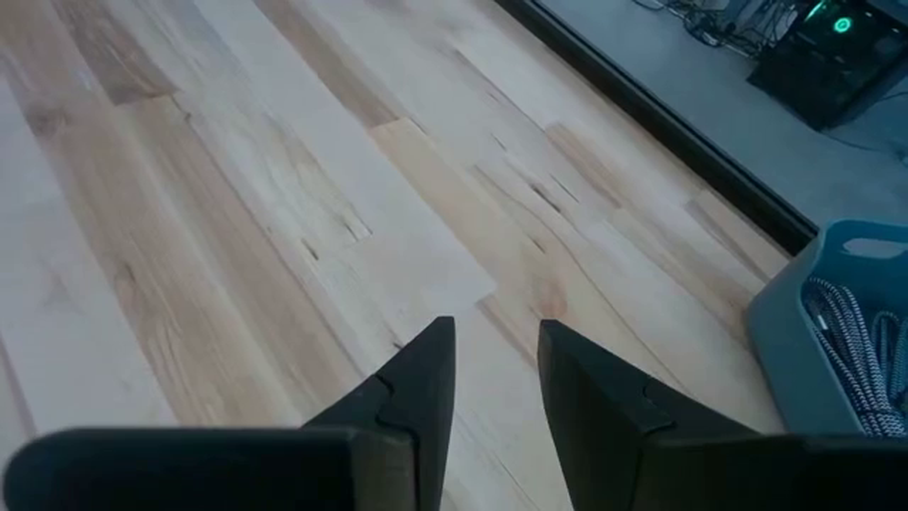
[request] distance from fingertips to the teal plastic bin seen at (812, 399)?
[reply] approx. 23.8 centimeters
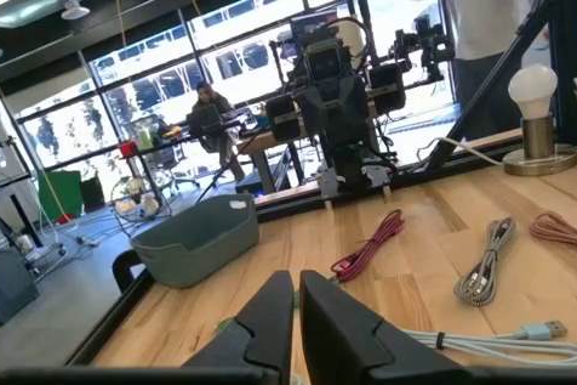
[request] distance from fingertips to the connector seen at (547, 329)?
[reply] approx. 30.4 centimeters
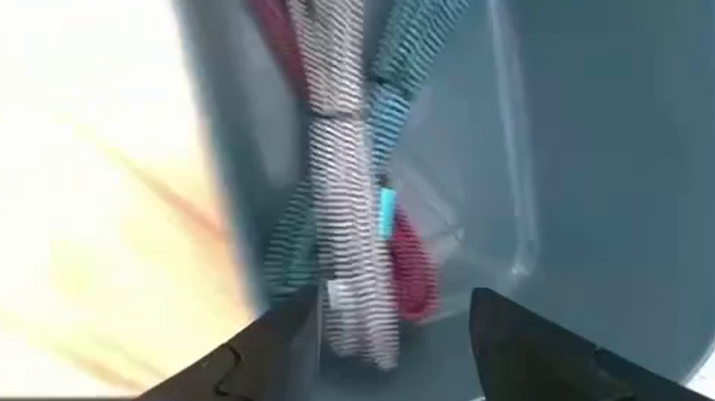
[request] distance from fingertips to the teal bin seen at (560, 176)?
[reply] approx. 12.6 centimeters
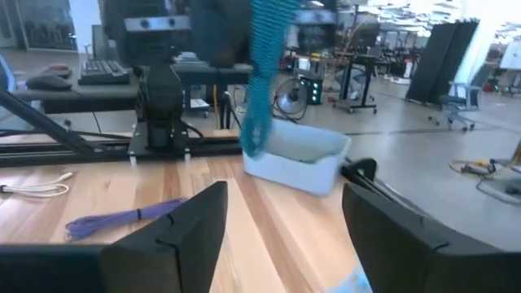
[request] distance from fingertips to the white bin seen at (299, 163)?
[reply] approx. 36.7 centimeters
